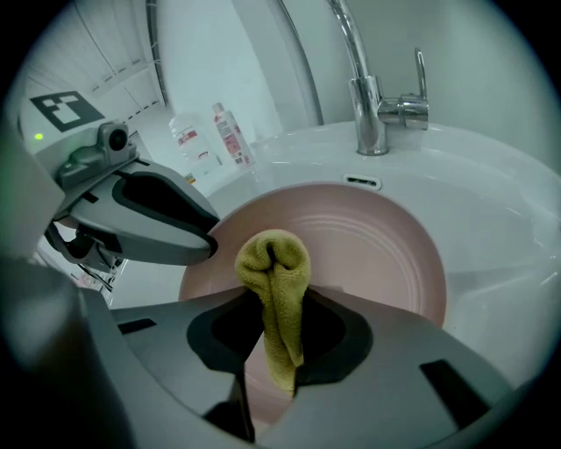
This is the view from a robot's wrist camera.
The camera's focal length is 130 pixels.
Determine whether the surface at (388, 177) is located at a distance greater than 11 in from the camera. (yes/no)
no
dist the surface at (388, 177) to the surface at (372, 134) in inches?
Roughly 2.6 in.
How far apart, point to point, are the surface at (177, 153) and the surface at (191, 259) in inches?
My estimate is 59.9 in.
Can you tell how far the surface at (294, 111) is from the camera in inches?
Roughly 13.0 in.
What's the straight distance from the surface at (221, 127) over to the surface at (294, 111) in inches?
Just about 8.8 in.
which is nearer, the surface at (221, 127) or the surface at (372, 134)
The surface at (372, 134), by the look of it.
